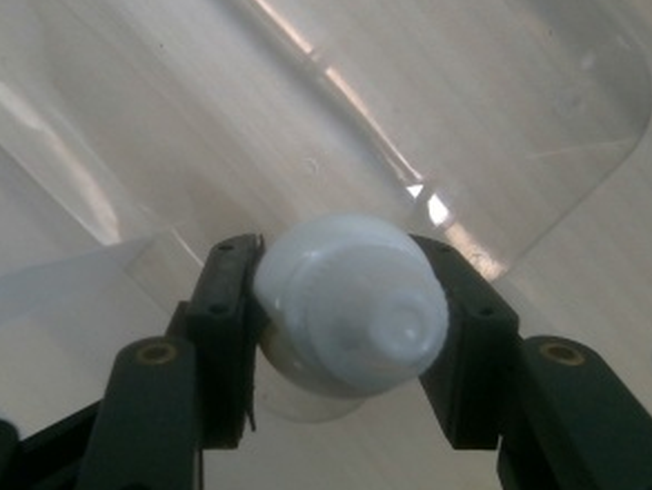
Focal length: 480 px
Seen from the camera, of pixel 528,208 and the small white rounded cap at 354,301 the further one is pixel 528,208.
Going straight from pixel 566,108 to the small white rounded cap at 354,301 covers 137 mm.
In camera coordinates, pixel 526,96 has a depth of 166 mm.
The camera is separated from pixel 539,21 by 163 mm.
